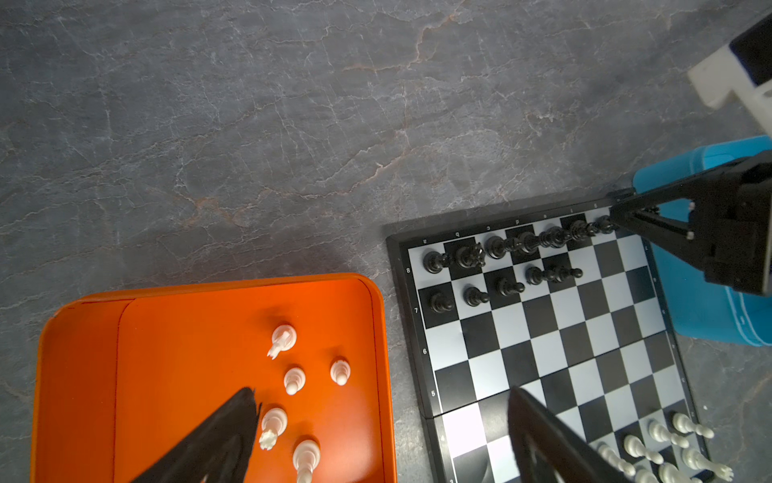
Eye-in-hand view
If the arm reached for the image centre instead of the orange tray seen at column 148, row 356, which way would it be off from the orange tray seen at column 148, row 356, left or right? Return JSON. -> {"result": "right"}
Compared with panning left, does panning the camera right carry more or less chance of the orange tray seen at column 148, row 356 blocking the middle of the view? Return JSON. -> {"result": "less"}
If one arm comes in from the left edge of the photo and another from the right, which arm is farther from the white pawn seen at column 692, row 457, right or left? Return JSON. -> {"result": "left"}
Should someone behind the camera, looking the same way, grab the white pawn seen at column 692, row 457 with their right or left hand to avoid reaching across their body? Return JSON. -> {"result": "right"}
